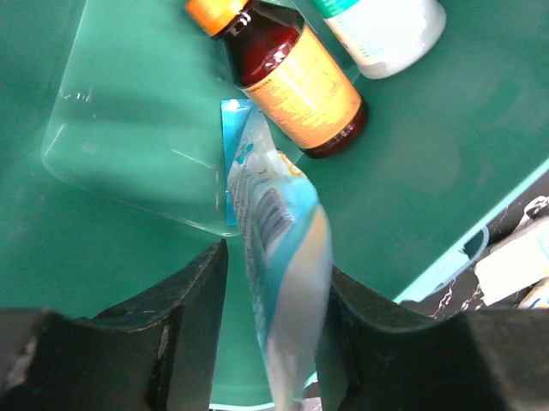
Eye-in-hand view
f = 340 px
Question: Distance, please: fingertips to the white bottle at pixel 386,34. (in metres) Roughly is fine.
Answer: 0.11

Question: From the wrist camera view, how far is the brown bottle at pixel 283,68 from the fingertips (metres)? Roughly is fine.
Answer: 0.08

Question: What is the separation between the fingertips and the light blue pouch at pixel 280,216 (metres)? Roughly is fine.
Answer: 0.05

Question: What's the forward offset of the orange cap from the fingertips along the tool axis (metres)? Roughly is fine.
Answer: 0.07

